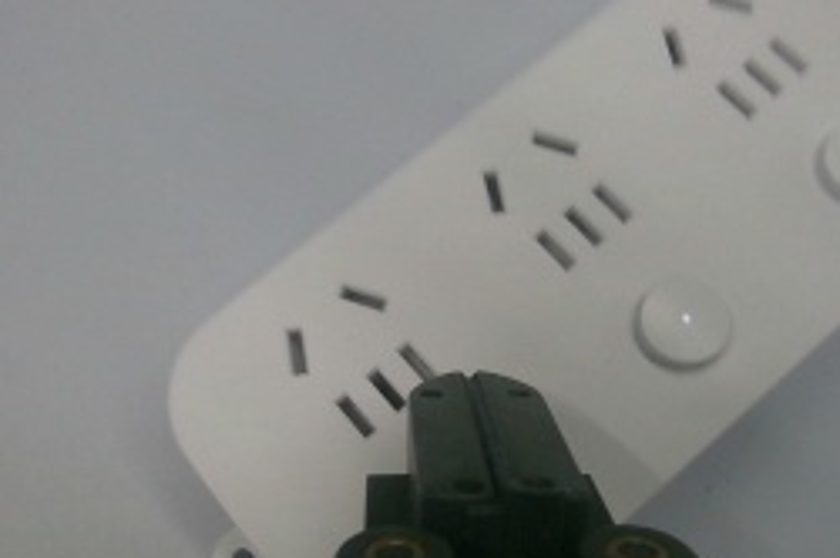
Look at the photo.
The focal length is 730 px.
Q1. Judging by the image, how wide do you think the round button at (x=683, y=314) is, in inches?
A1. 0.6 inches

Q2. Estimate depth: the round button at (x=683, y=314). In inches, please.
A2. 4.4 inches

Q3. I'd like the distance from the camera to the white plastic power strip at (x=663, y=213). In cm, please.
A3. 11.8 centimetres

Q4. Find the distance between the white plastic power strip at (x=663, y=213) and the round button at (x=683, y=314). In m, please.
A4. 0.018 metres

